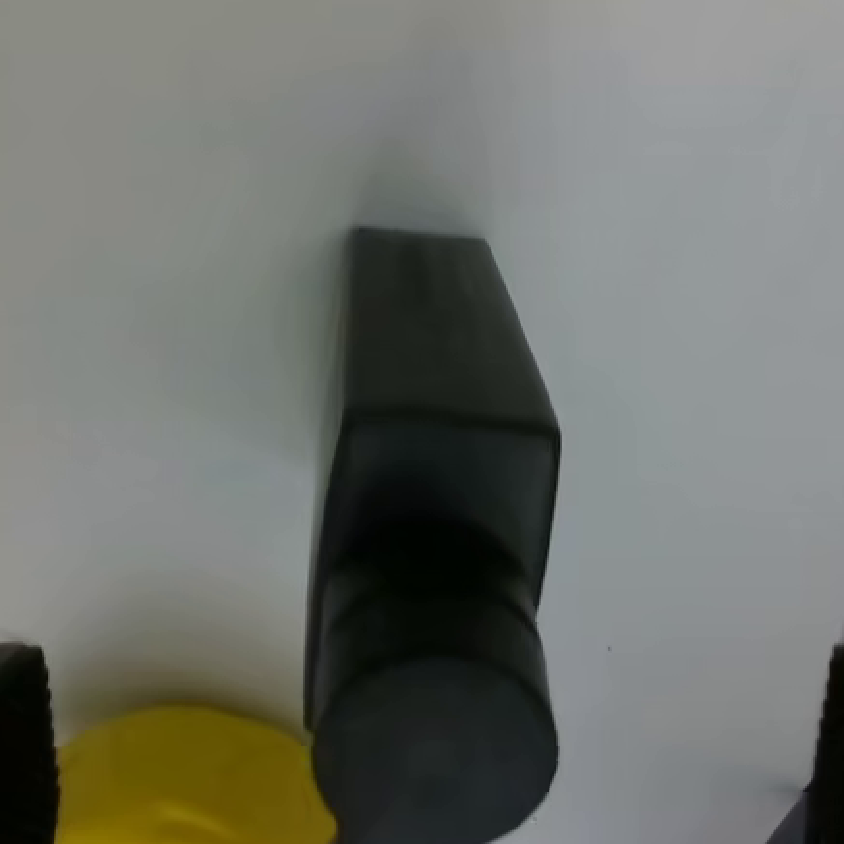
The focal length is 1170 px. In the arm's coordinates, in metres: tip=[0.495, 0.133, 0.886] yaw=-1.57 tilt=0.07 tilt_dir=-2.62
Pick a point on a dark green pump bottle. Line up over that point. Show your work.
Dark green pump bottle: at (443, 354)
Going straight down, the gripper lands at: (414, 464)
Offset right in the picture ~ 0.006 m
Offset up in the picture ~ 0.006 m
Picture right, in the arm's axes = (cos(yaw), sin(yaw)) = (cos(-1.57), sin(-1.57)) = (0.001, -1.000)
Picture up, in the arm's axes = (-sin(yaw), cos(yaw)) = (1.000, 0.001)
Move = offset right * picture right + offset up * picture up = 0.006 * (0.001, -1.000) + 0.006 * (1.000, 0.001) = (0.006, -0.006) m
Goal = tip + move = (0.495, 0.133) + (0.006, -0.006) = (0.501, 0.127) m
Length of the move = sqrt(0.006**2 + (-0.006)**2) = 0.008 m
Lined up before moving (within 0.02 m)? 0.008 < 0.02, so yes
